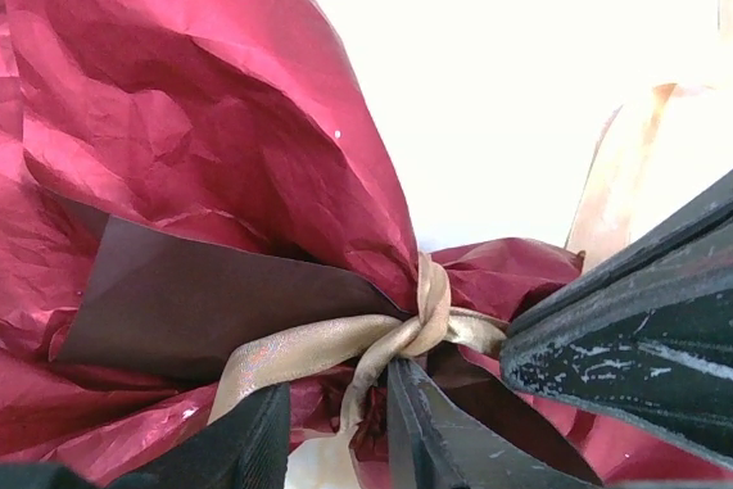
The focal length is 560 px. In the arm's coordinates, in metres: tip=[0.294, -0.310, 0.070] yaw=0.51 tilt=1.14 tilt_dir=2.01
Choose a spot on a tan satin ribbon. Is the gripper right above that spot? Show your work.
Tan satin ribbon: at (302, 351)
Where the gripper would land: (344, 374)
Error right in the image ≈ -0.013 m
Error up in the image ≈ 0.004 m
Image right, in the arm's axes = (cos(yaw), sin(yaw)) = (cos(0.51), sin(0.51)) = (0.873, 0.488)
Image up, in the arm's axes = (-sin(yaw), cos(yaw)) = (-0.488, 0.873)
Move = error right × image right + error up × image up = -0.013 × (0.873, 0.488) + 0.004 × (-0.488, 0.873) = (-0.013, -0.003) m
Goal = tip + move = (0.294, -0.310) + (-0.013, -0.003) = (0.281, -0.313) m
Distance to move = √((-0.013)² + (-0.003)²) = 0.013 m
Lined up (within 0.02 m)? 0.013 < 0.02, so yes
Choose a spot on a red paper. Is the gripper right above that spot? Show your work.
Red paper: at (166, 107)
Where the gripper would land: (344, 374)
Error right in the image ≈ -0.049 m
Error up in the image ≈ 0.064 m
Image right, in the arm's axes = (cos(yaw), sin(yaw)) = (cos(0.51), sin(0.51)) = (0.873, 0.488)
Image up, in the arm's axes = (-sin(yaw), cos(yaw)) = (-0.488, 0.873)
Move = error right × image right + error up × image up = -0.049 × (0.873, 0.488) + 0.064 × (-0.488, 0.873) = (-0.074, 0.032) m
Goal = tip + move = (0.294, -0.310) + (-0.074, 0.032) = (0.220, -0.278) m
Distance to move = √((-0.074)² + 0.032²) = 0.081 m
Lined up (within 0.02 m)? 0.081 ≥ 0.02, so no
